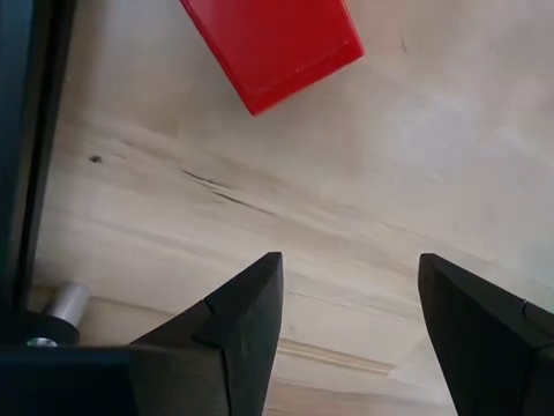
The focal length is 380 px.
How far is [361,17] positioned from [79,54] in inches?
3.22

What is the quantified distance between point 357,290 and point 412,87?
0.293 feet

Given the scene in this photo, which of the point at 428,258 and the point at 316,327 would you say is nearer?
the point at 428,258

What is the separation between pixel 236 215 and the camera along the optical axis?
0.462 feet

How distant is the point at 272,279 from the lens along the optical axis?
90 mm

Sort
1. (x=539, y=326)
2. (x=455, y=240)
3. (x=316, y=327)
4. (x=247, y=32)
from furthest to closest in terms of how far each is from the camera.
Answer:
1. (x=316, y=327)
2. (x=455, y=240)
3. (x=247, y=32)
4. (x=539, y=326)

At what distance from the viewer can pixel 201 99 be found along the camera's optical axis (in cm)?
11.9

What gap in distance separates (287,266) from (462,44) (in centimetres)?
10.2

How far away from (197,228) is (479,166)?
0.109 meters

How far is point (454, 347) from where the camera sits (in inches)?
3.10

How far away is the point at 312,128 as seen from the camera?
12.5 cm

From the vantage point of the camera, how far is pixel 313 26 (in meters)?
0.094

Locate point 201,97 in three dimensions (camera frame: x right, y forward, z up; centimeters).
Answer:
(-2.3, 11.9, 3.4)

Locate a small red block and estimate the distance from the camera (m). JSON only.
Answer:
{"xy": [274, 46], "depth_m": 0.096}

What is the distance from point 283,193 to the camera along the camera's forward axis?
0.137 meters

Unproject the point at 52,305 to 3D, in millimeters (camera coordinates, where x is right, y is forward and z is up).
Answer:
(-84, 148, -37)

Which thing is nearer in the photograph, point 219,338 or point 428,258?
point 219,338

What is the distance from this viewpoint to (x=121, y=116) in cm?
12.0
